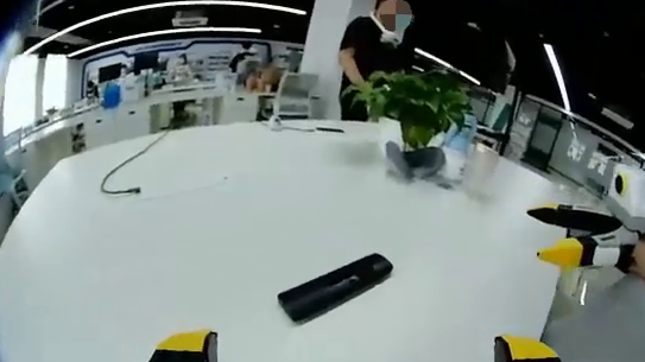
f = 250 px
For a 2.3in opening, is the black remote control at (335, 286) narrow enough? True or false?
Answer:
true
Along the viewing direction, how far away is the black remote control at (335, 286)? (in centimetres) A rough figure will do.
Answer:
Approximately 27cm.
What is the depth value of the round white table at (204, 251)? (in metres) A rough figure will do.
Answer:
Close to 0.29m.
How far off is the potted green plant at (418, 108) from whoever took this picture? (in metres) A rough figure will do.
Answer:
It's 0.64m away.
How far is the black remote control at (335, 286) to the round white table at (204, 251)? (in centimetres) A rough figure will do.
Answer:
Around 18cm, point to point.
